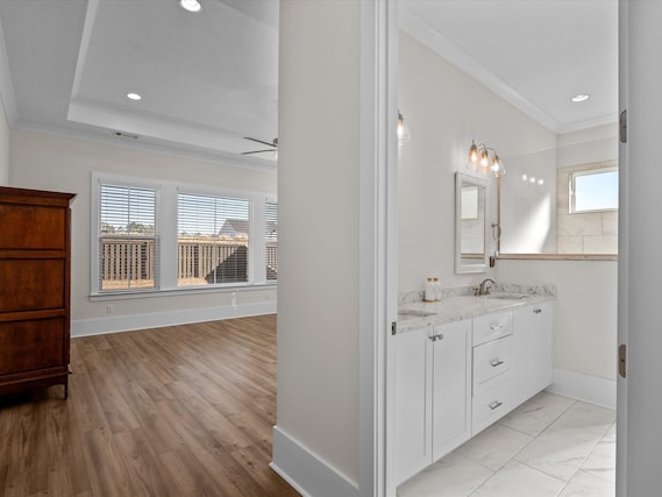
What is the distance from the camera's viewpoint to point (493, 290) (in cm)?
360

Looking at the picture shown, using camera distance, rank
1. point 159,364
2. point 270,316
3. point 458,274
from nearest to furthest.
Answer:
1. point 458,274
2. point 159,364
3. point 270,316

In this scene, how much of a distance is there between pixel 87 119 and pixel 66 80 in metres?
1.38

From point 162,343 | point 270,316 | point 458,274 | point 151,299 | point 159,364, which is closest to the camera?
point 458,274

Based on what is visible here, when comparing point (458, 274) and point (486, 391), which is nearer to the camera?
point (486, 391)

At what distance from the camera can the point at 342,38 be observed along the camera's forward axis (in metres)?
1.63

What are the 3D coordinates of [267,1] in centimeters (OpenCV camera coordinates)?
(-47, -180, 271)

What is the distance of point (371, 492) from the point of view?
1.44 metres

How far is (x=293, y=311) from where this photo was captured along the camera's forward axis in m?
1.94

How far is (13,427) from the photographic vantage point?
2489 millimetres

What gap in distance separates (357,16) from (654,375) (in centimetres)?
156

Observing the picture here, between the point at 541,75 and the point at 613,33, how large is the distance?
2.16ft

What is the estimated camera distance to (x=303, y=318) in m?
1.87

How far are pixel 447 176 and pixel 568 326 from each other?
1670mm

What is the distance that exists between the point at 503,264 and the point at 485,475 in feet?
6.96

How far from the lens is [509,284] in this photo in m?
3.59

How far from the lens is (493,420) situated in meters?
2.41

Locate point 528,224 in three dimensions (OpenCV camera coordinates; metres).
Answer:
(2.14, -0.26, 4.00)

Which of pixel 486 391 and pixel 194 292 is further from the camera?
pixel 194 292

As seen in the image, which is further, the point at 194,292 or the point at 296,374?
the point at 194,292

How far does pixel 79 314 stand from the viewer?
5.19 m

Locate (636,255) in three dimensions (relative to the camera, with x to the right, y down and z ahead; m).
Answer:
(0.62, 0.01, 0.74)

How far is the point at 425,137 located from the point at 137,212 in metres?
4.63
